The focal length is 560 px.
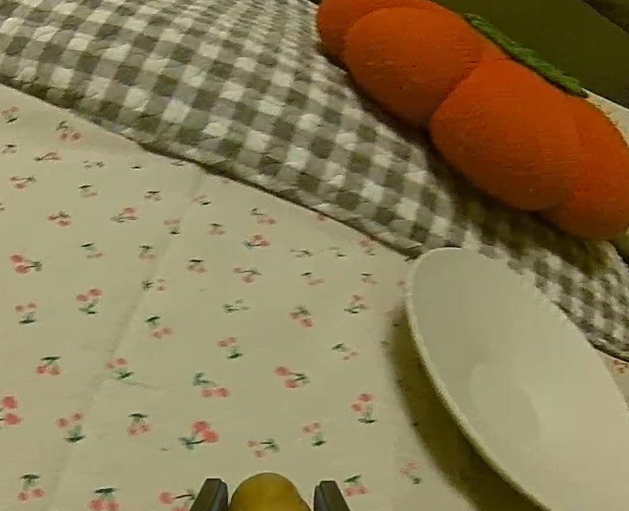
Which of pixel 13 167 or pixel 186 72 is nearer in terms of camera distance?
pixel 13 167

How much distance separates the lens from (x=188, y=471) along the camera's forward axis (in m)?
0.221

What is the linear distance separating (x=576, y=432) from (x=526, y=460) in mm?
68

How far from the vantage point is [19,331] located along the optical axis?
0.233 m

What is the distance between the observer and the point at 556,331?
1.331 feet

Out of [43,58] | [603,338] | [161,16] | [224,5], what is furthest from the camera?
[224,5]

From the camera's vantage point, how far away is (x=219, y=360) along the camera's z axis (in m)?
0.277

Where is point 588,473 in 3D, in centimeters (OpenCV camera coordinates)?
(18.5, 13.5, 31.7)

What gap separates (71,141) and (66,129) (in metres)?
0.010

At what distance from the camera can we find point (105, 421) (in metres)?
0.220

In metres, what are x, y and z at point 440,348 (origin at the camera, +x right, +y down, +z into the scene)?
(0.077, 0.055, 0.330)

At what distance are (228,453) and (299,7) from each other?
67.0 cm

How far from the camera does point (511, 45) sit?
1.685 ft

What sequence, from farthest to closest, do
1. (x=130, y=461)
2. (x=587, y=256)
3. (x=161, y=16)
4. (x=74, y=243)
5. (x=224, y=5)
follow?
1. (x=224, y=5)
2. (x=587, y=256)
3. (x=161, y=16)
4. (x=74, y=243)
5. (x=130, y=461)

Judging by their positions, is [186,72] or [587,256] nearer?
[186,72]

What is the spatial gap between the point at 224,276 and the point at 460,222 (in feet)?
0.700

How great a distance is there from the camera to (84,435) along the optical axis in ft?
0.690

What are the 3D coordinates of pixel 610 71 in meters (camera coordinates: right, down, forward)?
(0.524, -0.349, 0.859)

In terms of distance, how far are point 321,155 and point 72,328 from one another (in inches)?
9.22

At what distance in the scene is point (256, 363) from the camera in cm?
28.7

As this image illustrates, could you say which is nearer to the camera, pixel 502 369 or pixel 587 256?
pixel 502 369

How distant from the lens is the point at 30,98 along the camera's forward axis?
1.177 ft

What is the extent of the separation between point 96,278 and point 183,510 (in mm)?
134
